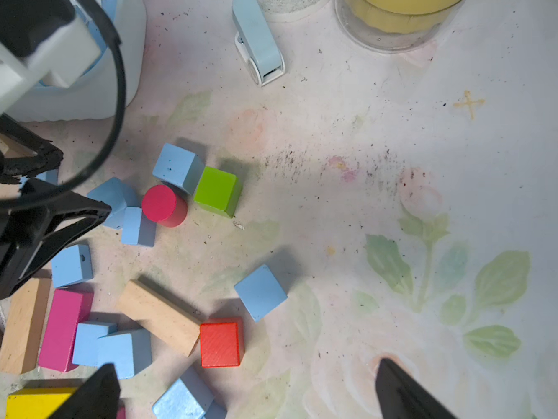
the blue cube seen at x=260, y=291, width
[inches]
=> 1.2 inches
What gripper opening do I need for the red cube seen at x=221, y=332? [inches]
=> 1.3 inches
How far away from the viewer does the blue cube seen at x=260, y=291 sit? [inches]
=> 8.5 inches
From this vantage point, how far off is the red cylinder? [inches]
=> 9.3 inches
